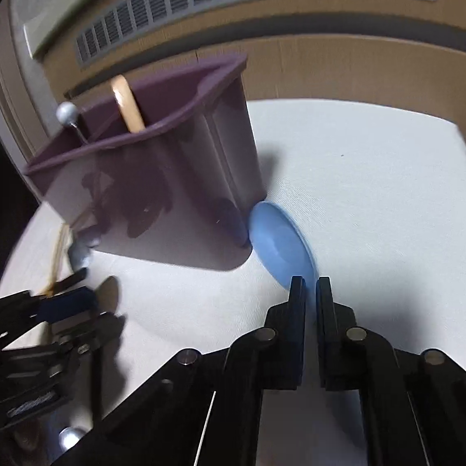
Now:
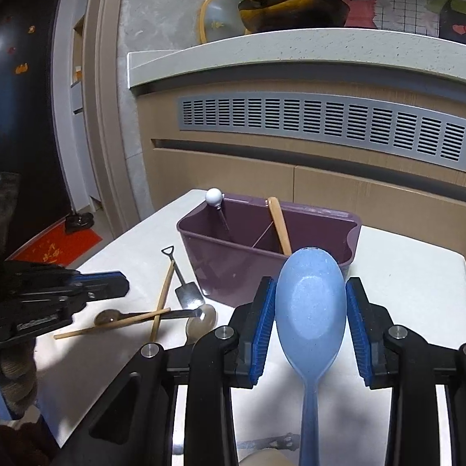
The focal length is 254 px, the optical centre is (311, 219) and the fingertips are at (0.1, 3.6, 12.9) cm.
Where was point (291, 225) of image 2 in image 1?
[145, 103]
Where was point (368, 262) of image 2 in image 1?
[312, 143]
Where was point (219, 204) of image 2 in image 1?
[75, 120]
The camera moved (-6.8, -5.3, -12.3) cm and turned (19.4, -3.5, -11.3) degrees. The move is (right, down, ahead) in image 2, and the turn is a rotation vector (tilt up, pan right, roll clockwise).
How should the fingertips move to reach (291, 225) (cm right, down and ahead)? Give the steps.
In image 1: (145, 103)
Lens distortion: too large to triangulate
Depth by eye: about 28.3 cm
Right of the camera = (x - centre x) * depth / focal length = (291 - 311) * 28.3 / 254 = -2.2 cm
Down from the camera = (y - centre y) * depth / focal length = (225 - 219) * 28.3 / 254 = 0.7 cm
Offset = (right, down, depth) - fingertips = (-2.2, 0.7, 28.3) - (0.1, 3.6, 12.9) = (-2.3, -2.9, 15.4) cm
Between the fingers? no
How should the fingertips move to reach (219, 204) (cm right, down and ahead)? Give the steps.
In image 1: (75, 120)
Lens distortion: too large to triangulate
Depth by eye: about 29.0 cm
Right of the camera: about -11.0 cm
Down from the camera: about -1.8 cm
Offset = (right, down, depth) - fingertips = (-11.0, -1.8, 29.0) - (0.1, 3.6, 12.9) = (-11.1, -5.4, 16.1) cm
Between the fingers? no
